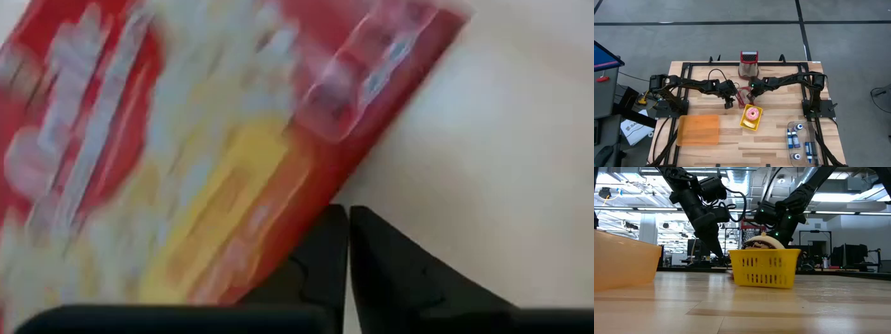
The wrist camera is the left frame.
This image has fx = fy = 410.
Operator: how far away is the packet at pixel <156, 138> from the camera in this shot
I need it in meters. Reply in plain English.
Robot: It's about 0.107 m away.
Operator: How far is pixel <176, 144> from where the picture was taken? I need it in meters. Reply in plain English.
Robot: I'd estimate 0.106 m.
Operator: how far is pixel <482, 48> from the packet at pixel <156, 138> in real life
I need it in meters. Reply in plain English.
Robot: About 0.088 m.
Operator: Check whether the distance from the camera to pixel <482, 48> is below 0.07 m. Write 1 for yes and 0 for no.
Robot: 0
Operator: What's the as-the-crow-flies distance from pixel <105, 75> to pixel <176, 144>? I need it in meters. Reply in plain English.
Robot: My estimate is 0.027 m.
Operator: If I drew a straight line from pixel <179, 188> to pixel <561, 30>, how long would it be? I need it in meters. Reply in plain English.
Robot: I get 0.106 m.
Operator: Between pixel <206, 226> and pixel <396, 243>, which is at greater depth? Reply in plain English.
Robot: Pixel <206, 226>, it's more distant.
Operator: Find the real distance, not the image one, between pixel <206, 226> and pixel <396, 243>. I need it in meters. Reply in plain English.
Robot: 0.048 m
